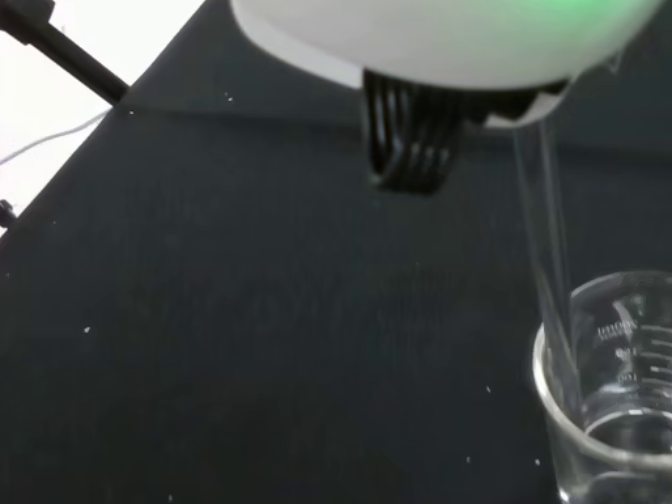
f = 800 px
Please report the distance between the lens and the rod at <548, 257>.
Roughly 385 millimeters.
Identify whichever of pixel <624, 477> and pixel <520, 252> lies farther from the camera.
Pixel <520, 252> lies farther out.
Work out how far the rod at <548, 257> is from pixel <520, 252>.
roughly 16 millimeters
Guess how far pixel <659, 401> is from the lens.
299 millimeters, roughly.
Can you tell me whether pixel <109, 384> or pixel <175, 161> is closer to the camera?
Pixel <109, 384> is closest.
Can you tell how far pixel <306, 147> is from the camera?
About 493 millimeters from the camera.
